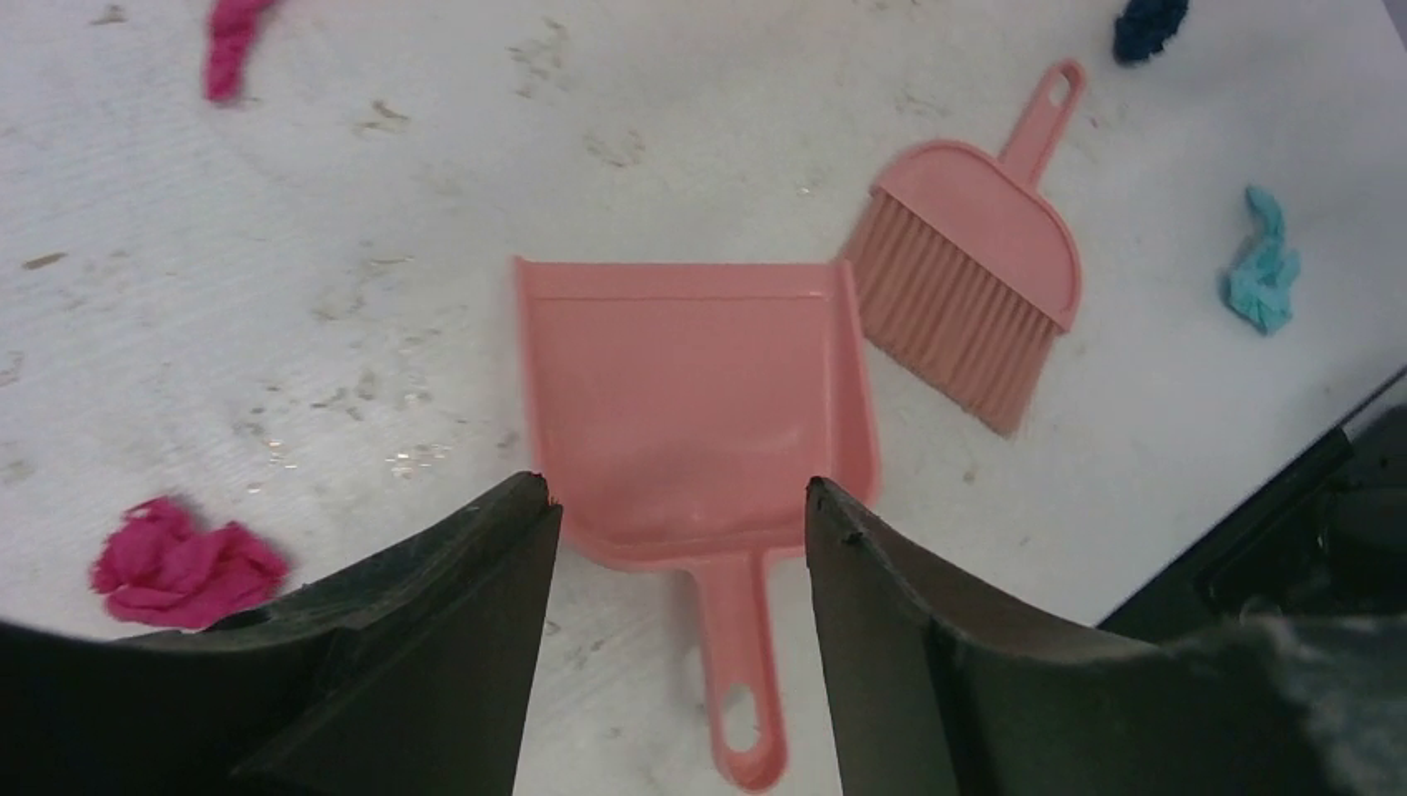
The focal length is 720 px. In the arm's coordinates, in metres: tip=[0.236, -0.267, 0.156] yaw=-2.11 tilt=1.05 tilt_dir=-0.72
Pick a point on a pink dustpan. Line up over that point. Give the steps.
Pink dustpan: at (696, 364)
Going straight down, the gripper lands at: (583, 496)
Error right in the image ≈ 0.046 m
Error up in the image ≈ 0.056 m
Image right, in the arm's axes = (cos(yaw), sin(yaw)) = (cos(-2.11), sin(-2.11)) = (-0.513, -0.858)
Image up, in the arm's axes = (-sin(yaw), cos(yaw)) = (0.858, -0.513)
Move = error right × image right + error up × image up = 0.046 × (-0.513, -0.858) + 0.056 × (0.858, -0.513) = (0.024, -0.068) m
Target = tip + move = (0.236, -0.267) + (0.024, -0.068) = (0.260, -0.335) m
Length of the move = √(0.024² + (-0.068)²) = 0.072 m
Already lined up (within 0.02 m)? 0.072 ≥ 0.02, so no
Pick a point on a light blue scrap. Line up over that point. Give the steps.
Light blue scrap: at (1263, 274)
Going straight down, the gripper lands at: (583, 496)
Error right in the image ≈ 0.365 m
Error up in the image ≈ 0.123 m
Image right, in the arm's axes = (cos(yaw), sin(yaw)) = (cos(-2.11), sin(-2.11)) = (-0.513, -0.858)
Image up, in the arm's axes = (-sin(yaw), cos(yaw)) = (0.858, -0.513)
Move = error right × image right + error up × image up = 0.365 × (-0.513, -0.858) + 0.123 × (0.858, -0.513) = (-0.082, -0.376) m
Target = tip + move = (0.236, -0.267) + (-0.082, -0.376) = (0.154, -0.643) m
Length of the move = √((-0.082)² + (-0.376)²) = 0.385 m
Already lined up (within 0.02 m)? 0.385 ≥ 0.02, so no
